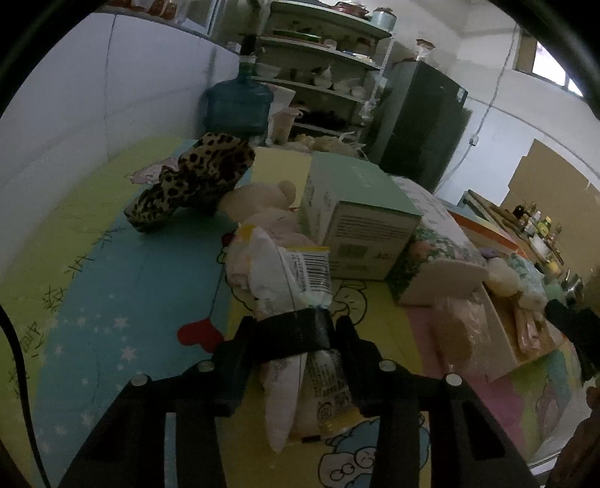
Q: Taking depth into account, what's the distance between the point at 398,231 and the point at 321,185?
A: 6.1 cm.
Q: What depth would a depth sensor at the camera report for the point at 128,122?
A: 27.6 cm.
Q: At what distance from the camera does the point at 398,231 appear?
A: 14.2 cm.
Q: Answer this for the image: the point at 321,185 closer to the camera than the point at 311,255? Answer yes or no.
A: No.
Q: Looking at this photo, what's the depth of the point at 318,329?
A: 9.5 cm.
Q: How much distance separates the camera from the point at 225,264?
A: 15.7 cm.
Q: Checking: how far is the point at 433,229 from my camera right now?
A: 15.0 cm.
